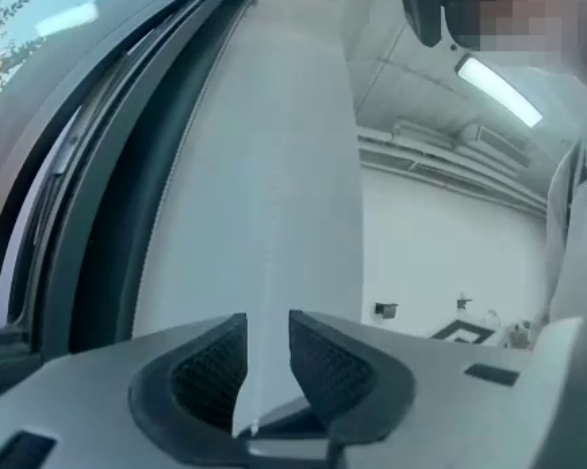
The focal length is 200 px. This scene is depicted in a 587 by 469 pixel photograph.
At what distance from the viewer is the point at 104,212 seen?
0.143 m

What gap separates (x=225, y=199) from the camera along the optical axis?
206mm

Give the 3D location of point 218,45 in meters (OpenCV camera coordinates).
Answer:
(-0.114, -0.313, 0.240)

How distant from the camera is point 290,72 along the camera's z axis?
271 millimetres

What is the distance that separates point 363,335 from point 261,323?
126 millimetres

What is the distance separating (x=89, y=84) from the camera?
0.421 ft

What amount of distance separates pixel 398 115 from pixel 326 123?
2046 millimetres

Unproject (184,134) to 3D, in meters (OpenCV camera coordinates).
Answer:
(-0.132, -0.123, 0.211)

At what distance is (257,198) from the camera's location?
0.213 m

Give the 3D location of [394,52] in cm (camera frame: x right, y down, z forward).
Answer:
(80.8, -132.8, 113.9)

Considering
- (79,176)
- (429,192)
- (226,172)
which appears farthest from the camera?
(429,192)

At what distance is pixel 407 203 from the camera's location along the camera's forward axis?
2088 mm

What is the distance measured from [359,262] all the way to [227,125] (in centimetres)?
22.8

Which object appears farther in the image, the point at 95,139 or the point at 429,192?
the point at 429,192

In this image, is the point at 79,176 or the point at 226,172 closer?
the point at 79,176

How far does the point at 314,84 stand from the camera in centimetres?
27.1

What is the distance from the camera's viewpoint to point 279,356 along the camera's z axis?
0.180 m

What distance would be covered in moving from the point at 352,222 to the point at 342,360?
16.9cm

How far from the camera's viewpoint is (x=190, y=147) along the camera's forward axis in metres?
0.214

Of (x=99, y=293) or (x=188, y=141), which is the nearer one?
(x=99, y=293)

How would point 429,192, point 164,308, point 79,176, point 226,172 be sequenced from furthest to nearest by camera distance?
1. point 429,192
2. point 226,172
3. point 164,308
4. point 79,176

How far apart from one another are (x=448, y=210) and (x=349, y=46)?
81.63 inches

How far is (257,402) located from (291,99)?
366 millimetres
